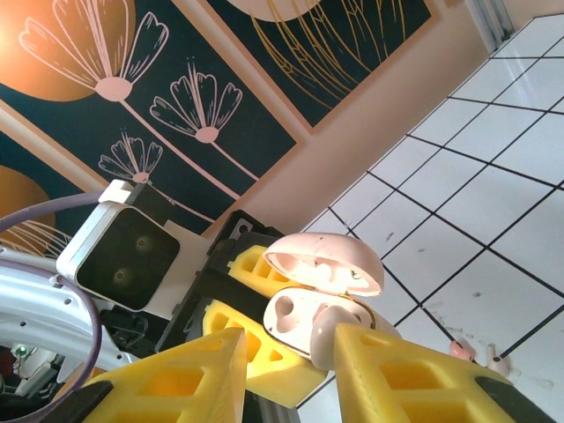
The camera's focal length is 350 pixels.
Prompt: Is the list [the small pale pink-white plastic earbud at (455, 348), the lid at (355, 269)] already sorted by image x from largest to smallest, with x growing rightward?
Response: yes

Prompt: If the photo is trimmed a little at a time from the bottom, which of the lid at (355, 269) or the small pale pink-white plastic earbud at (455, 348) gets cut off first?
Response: the small pale pink-white plastic earbud

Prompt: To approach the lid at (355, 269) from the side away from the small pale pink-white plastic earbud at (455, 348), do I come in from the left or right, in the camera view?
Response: left

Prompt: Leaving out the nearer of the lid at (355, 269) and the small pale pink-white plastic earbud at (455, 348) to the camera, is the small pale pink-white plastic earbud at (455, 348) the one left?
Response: yes

